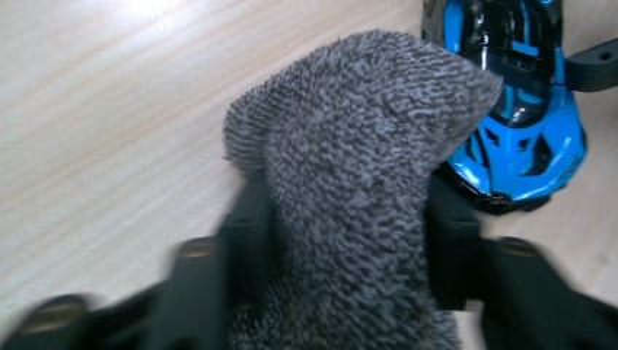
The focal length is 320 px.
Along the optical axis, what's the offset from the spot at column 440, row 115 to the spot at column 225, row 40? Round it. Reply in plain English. Roughly 3in farther from the camera.
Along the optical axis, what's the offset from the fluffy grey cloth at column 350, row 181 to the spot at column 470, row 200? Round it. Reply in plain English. Roughly 2in farther from the camera.
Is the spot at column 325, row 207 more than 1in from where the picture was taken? Yes.
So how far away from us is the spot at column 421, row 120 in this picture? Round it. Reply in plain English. The spot at column 421, row 120 sits about 3in away.
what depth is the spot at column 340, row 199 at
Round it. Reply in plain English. 3in.
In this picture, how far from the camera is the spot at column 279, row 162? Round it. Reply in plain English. Around 3in.
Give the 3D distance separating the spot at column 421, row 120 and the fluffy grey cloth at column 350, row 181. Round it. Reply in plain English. Roughly 1in.
